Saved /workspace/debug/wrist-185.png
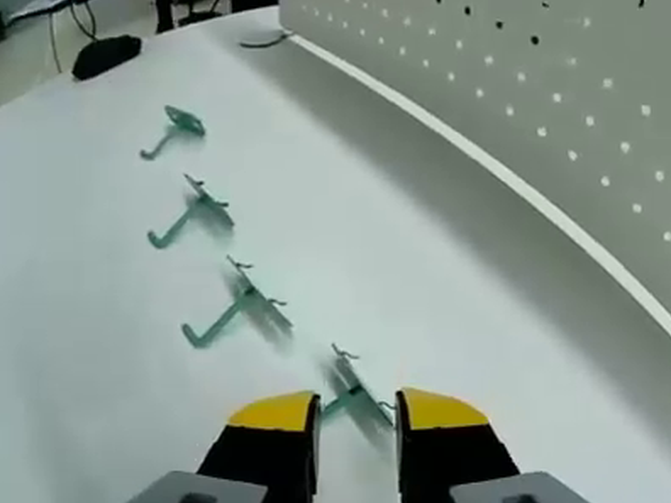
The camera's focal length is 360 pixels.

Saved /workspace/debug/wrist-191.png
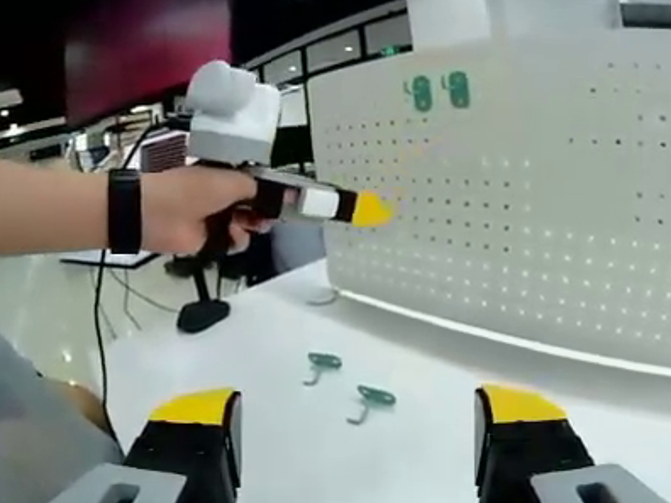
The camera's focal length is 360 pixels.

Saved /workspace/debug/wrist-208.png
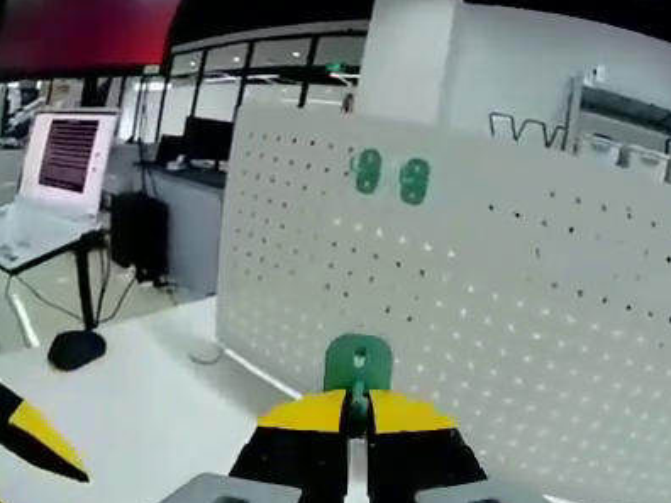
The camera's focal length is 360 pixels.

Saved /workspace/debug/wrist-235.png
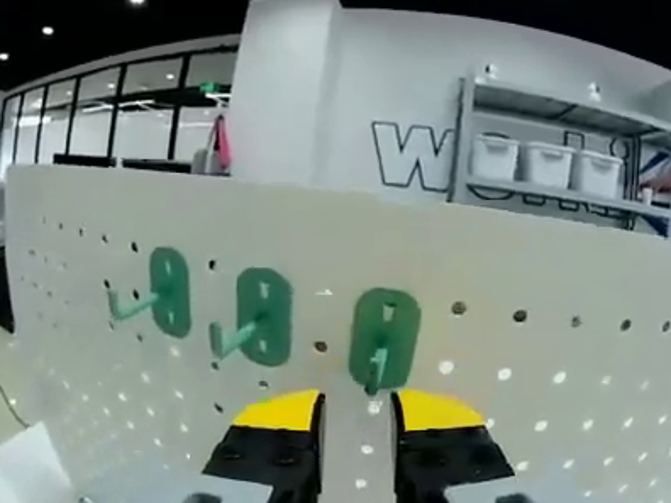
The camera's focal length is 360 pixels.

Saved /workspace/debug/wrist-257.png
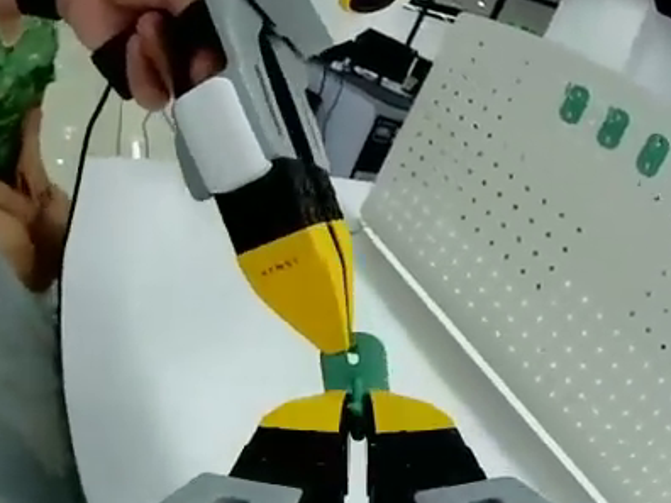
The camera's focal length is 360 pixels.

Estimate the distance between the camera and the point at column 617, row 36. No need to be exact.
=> 1.58 metres.
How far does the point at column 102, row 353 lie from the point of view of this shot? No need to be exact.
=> 0.24 metres from the camera.
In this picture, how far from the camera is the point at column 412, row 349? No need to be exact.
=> 0.39 metres from the camera.
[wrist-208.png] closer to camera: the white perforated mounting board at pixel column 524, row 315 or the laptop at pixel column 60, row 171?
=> I'd say the white perforated mounting board.
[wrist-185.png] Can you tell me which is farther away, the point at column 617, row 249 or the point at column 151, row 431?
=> the point at column 617, row 249
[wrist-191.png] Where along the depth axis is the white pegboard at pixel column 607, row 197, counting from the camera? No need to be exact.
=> That's 0.28 metres.
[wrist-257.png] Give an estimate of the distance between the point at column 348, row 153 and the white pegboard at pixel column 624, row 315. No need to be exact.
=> roughly 2.13 metres
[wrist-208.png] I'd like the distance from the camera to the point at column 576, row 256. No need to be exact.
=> Maybe 0.26 metres.
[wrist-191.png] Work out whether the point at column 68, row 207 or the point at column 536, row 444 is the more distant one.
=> The point at column 68, row 207 is more distant.
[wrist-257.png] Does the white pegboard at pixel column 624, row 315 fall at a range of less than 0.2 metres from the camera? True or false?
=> false
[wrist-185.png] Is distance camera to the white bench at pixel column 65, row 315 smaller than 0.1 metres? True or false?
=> false
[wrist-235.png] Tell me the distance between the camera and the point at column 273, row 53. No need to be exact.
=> The camera is 2.29 metres from the point at column 273, row 53.
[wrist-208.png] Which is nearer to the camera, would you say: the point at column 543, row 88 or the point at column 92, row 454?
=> The point at column 92, row 454 is closest.
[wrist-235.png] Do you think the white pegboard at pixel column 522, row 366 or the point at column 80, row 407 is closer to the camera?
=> The white pegboard at pixel column 522, row 366.
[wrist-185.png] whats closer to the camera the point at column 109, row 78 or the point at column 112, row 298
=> The point at column 112, row 298.
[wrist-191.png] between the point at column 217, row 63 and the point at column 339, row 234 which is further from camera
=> The point at column 339, row 234 is the farther one.
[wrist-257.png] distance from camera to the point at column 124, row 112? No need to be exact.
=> Roughly 2.22 metres.
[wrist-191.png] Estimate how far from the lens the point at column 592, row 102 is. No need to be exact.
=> Somewhere near 0.26 metres.
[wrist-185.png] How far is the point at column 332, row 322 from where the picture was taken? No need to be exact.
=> Close to 0.16 metres.
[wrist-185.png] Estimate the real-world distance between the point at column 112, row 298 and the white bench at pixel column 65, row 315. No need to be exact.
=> That's roughly 0.03 metres.
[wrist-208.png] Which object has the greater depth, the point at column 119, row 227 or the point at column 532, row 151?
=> The point at column 119, row 227 lies farther out.
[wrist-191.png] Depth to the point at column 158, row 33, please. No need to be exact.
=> Roughly 0.61 metres from the viewpoint.
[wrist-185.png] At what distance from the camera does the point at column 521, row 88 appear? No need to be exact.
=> Its depth is about 0.18 metres.
